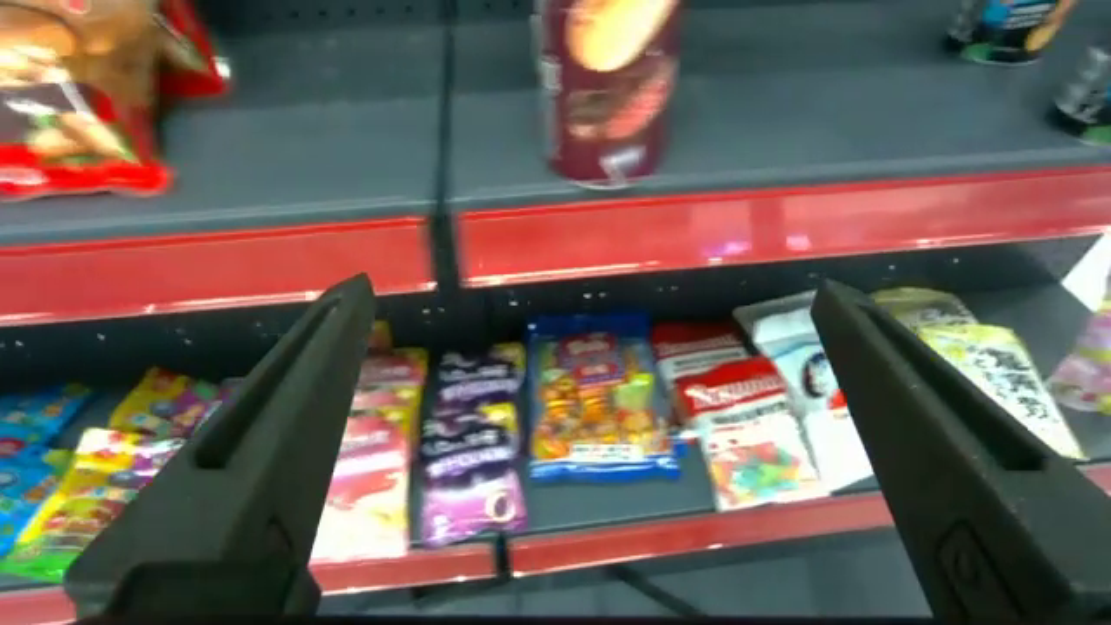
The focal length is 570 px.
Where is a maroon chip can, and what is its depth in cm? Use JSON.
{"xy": [608, 40], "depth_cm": 25.5}
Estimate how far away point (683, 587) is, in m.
0.958
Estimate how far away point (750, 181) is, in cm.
31.4
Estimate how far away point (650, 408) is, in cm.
68.0
